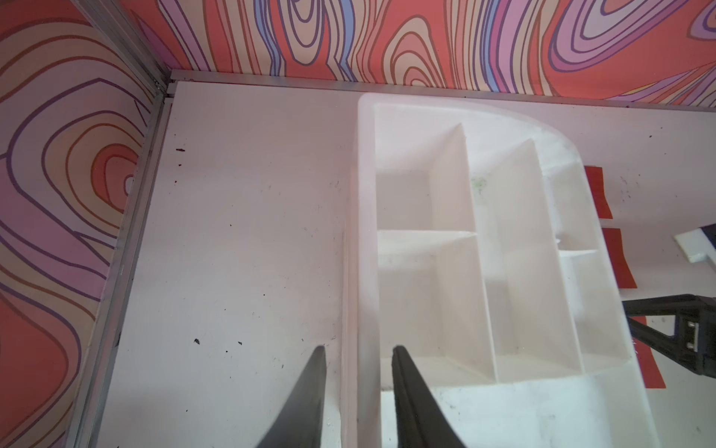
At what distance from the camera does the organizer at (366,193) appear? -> approximately 118 mm
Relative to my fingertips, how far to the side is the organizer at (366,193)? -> 3 mm right
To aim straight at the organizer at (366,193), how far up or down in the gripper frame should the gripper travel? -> 45 mm up
